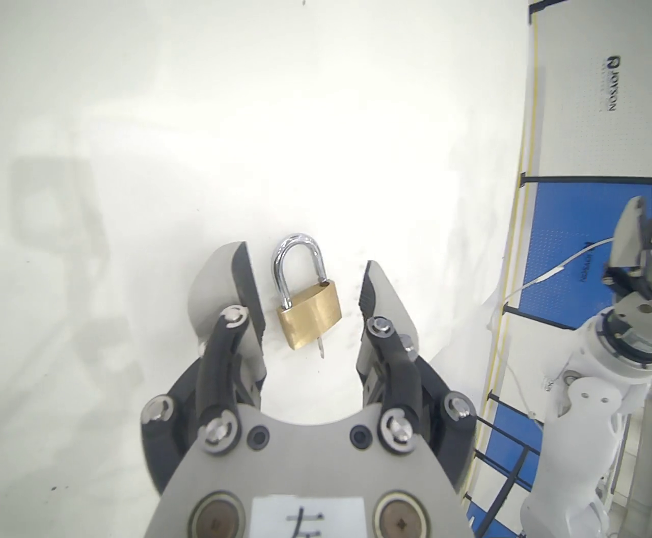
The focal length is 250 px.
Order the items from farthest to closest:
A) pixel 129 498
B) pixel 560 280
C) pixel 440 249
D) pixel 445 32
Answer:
pixel 560 280 > pixel 440 249 > pixel 445 32 > pixel 129 498

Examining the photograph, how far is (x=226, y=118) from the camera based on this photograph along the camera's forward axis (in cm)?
11.7

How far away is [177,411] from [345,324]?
156 mm

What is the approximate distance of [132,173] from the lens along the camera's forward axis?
0.100 meters

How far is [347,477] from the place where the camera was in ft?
0.171

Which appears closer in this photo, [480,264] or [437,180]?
[437,180]

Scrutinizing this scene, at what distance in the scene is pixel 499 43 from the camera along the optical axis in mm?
256

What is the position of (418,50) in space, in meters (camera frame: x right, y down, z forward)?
(0.081, -0.173, 0.182)

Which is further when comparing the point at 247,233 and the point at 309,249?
the point at 309,249

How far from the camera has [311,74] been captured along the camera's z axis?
5.37 inches

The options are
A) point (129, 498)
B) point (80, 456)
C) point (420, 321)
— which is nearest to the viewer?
point (80, 456)

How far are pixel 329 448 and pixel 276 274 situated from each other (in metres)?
0.104

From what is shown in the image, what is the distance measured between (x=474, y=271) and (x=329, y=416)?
0.307 m

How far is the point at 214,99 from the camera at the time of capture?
0.366ft

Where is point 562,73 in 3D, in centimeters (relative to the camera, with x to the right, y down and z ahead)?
(194.2, -154.5, 167.5)

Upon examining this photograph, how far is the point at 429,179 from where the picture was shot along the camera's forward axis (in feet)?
0.761

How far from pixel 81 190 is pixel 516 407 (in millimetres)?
4351

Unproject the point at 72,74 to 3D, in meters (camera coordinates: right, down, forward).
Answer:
(-0.091, -0.073, 0.080)

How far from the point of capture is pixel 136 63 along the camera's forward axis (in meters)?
0.091

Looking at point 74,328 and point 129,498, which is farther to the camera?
point 129,498

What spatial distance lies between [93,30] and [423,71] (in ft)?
0.710

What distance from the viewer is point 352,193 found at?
7.00 inches

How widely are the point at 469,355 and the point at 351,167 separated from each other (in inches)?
122.97
